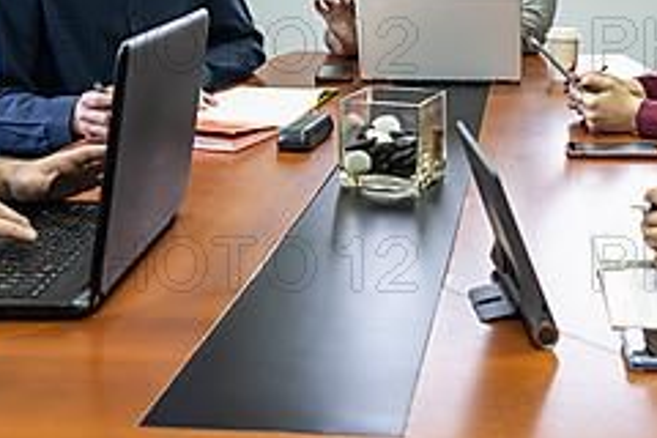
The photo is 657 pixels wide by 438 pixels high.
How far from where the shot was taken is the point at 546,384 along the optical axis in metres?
1.29

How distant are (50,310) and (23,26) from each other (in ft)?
4.97

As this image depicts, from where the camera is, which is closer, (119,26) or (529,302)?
(529,302)

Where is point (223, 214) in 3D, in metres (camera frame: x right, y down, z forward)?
(-0.14, -0.01, 1.92)

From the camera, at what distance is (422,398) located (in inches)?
49.6

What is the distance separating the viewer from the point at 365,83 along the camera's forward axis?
10.4ft

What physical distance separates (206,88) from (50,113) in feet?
1.55

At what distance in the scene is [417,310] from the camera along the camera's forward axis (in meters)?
1.50

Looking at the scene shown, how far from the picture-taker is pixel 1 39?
283 centimetres

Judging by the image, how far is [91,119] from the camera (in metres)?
2.31

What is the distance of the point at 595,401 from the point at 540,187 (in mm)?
858

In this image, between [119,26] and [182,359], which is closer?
[182,359]

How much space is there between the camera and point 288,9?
5.34 meters

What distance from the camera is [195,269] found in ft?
5.44

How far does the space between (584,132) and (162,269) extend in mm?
1094

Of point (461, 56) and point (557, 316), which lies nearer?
point (557, 316)

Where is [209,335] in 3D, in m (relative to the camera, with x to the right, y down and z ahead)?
(-0.11, 0.11, 1.42)

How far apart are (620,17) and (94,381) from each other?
4.18m

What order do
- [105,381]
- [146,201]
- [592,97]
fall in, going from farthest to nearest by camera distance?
1. [592,97]
2. [146,201]
3. [105,381]

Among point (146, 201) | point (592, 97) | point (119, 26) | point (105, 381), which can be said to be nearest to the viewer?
point (105, 381)

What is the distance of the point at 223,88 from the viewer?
3.07m

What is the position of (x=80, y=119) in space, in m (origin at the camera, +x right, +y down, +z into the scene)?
(-0.39, -0.16, 2.35)

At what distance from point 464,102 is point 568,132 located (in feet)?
1.29
